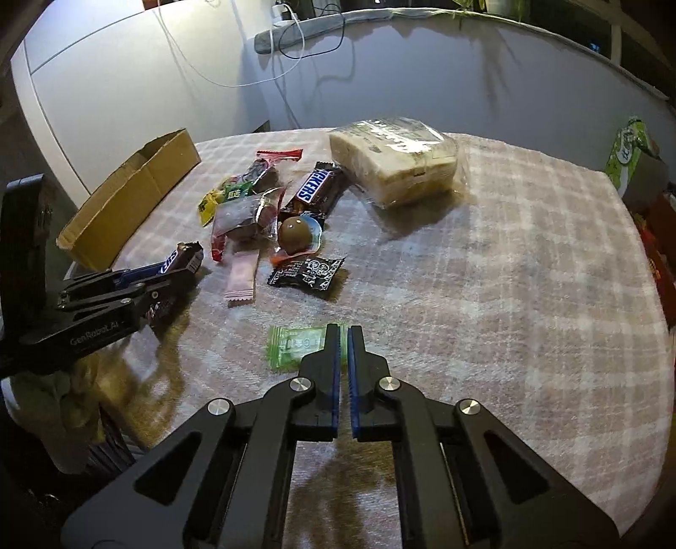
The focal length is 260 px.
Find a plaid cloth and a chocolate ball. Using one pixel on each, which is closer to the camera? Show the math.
Plaid cloth: at (522, 302), depth ≈ 13.2 cm
Chocolate ball: at (294, 237), depth ≈ 18.5 cm
Comparison: 13.2 < 18.5
Answer: plaid cloth
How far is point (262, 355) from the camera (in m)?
0.145
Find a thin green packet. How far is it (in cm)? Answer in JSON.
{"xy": [287, 343], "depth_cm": 14.2}
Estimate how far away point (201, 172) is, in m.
0.328
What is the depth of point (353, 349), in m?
0.101
